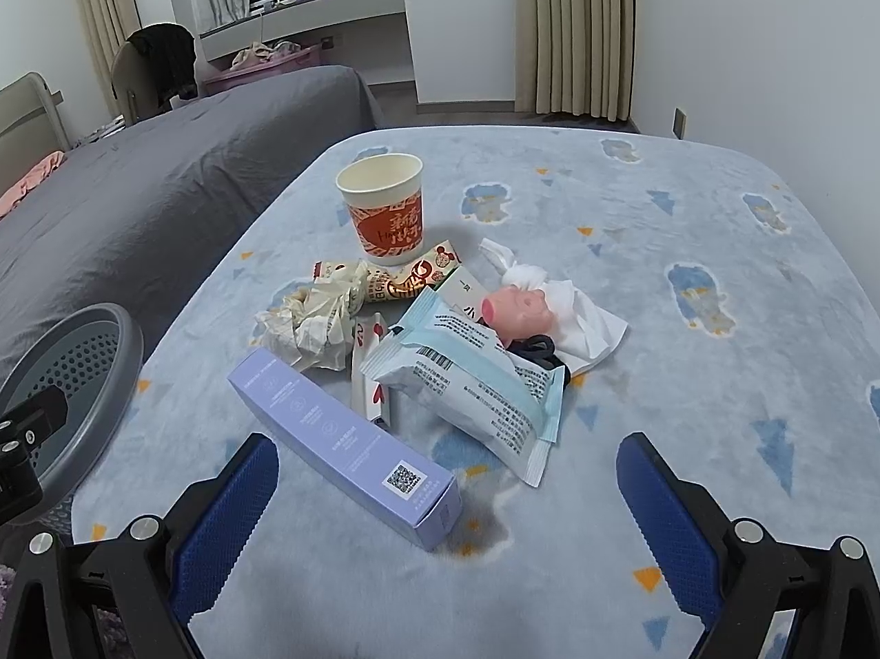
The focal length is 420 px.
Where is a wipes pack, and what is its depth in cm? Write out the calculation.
Location: (451, 363)
Endpoints: (394, 325), (557, 433)
Size in pixels = sqrt((557 - 394)^2 + (433 - 325)^2) = 196 px
True size ≈ 11.2 cm
Distance = focal length * true size / size in pixels = 420 * 11.2 / 196 = 24.0 cm
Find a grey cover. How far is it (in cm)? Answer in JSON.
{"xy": [144, 208], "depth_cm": 54.5}
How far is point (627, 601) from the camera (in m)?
0.16
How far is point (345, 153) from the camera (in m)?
0.57
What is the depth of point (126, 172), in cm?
70.0
